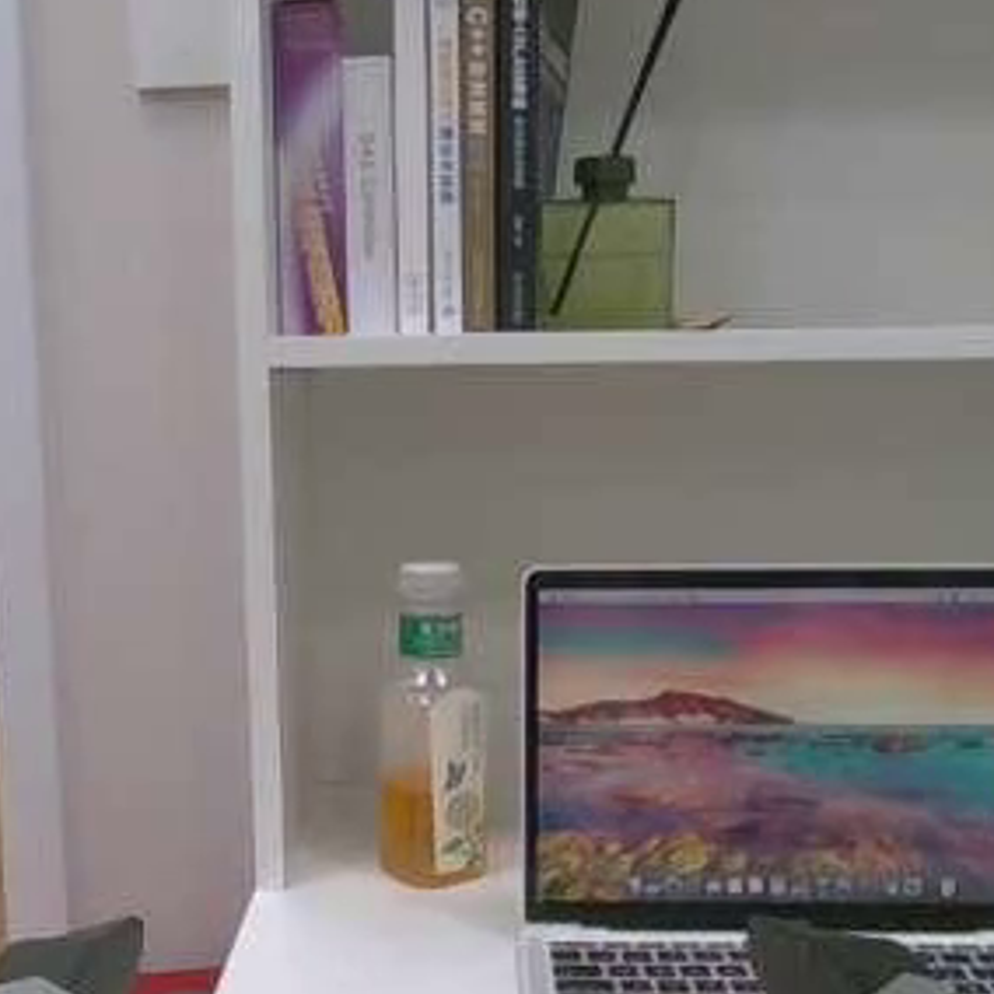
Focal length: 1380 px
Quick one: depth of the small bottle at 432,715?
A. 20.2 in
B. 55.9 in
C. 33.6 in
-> C. 33.6 in
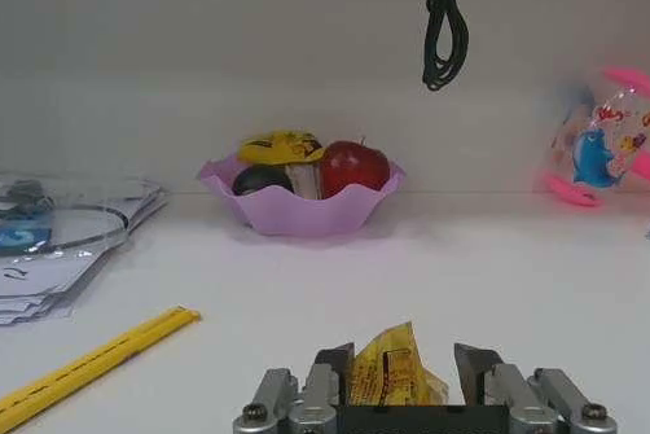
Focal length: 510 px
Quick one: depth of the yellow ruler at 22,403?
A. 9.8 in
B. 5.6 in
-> A. 9.8 in
